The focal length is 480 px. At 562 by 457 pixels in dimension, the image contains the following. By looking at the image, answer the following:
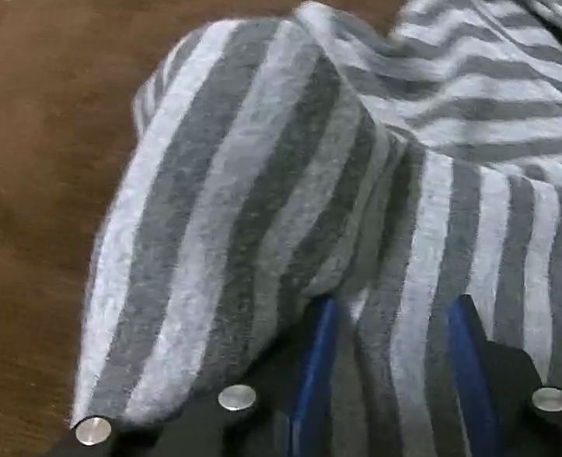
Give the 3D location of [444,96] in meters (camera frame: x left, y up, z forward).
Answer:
(-0.057, 0.047, 0.158)

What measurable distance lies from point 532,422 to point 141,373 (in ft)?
0.229

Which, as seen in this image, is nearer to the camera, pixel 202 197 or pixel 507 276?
pixel 202 197

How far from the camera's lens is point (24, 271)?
0.454 feet

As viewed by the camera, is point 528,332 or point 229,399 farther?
point 528,332

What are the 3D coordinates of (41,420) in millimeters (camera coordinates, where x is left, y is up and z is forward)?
(74, -57, 122)

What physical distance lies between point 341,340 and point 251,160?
0.174 feet

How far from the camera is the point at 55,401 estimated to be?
0.124 m

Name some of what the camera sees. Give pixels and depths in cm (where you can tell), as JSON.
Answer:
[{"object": "grey striped hoodie", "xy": [535, 175]}, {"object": "folded sleeve", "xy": [225, 191], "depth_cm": 9.3}]

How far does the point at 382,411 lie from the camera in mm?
115

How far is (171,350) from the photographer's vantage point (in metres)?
0.085

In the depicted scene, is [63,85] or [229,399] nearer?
[229,399]

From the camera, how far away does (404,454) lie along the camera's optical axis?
0.365ft

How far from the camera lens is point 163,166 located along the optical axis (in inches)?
3.60

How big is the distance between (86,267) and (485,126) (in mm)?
144

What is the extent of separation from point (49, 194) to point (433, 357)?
0.427ft

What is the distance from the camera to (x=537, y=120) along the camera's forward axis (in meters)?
0.165

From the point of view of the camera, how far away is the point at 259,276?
9.8cm
